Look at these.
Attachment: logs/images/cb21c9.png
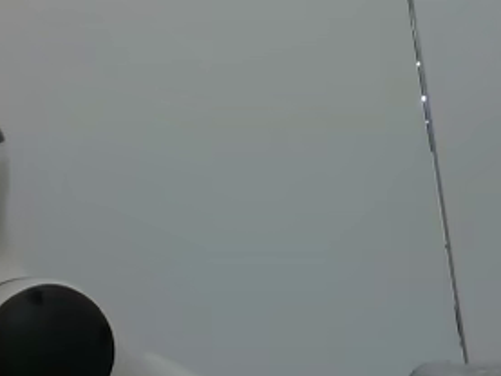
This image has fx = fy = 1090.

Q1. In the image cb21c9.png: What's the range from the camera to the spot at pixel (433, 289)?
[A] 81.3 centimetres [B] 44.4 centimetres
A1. A

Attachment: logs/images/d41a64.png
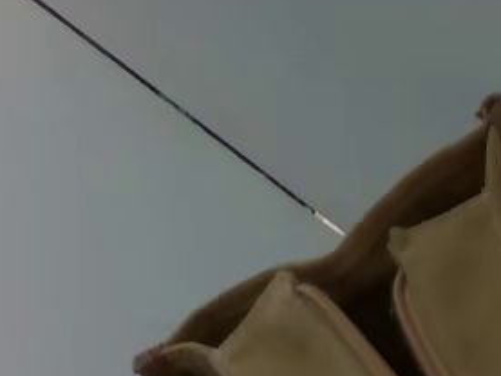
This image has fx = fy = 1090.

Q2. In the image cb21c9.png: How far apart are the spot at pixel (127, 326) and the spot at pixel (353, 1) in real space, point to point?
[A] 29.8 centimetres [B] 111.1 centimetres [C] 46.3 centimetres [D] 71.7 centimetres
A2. A

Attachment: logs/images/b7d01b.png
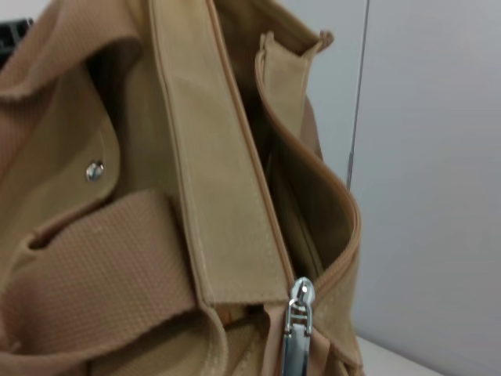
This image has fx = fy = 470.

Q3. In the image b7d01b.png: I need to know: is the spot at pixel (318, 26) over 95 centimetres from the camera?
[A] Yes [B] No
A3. B

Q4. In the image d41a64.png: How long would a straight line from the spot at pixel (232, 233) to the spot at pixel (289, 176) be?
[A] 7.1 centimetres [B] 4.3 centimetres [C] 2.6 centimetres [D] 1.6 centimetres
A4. A

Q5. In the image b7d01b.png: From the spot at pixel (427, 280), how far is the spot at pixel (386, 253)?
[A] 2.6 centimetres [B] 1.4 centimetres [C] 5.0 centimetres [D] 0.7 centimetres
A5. C

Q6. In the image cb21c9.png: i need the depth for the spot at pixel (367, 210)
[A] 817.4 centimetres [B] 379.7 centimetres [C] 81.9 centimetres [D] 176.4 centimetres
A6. C

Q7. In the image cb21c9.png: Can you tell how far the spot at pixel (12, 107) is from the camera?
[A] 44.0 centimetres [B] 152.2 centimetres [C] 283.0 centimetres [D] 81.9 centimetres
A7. D

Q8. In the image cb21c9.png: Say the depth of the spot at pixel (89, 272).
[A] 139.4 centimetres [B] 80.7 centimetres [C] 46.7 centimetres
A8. B

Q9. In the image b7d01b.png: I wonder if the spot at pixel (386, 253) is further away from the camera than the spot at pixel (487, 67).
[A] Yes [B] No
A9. A

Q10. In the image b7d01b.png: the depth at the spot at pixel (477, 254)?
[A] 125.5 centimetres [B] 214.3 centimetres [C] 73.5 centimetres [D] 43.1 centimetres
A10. D

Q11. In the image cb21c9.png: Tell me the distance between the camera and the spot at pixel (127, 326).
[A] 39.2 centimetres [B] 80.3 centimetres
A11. B

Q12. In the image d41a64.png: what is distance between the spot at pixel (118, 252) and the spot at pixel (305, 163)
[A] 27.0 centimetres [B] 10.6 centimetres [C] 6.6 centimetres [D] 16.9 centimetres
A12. D

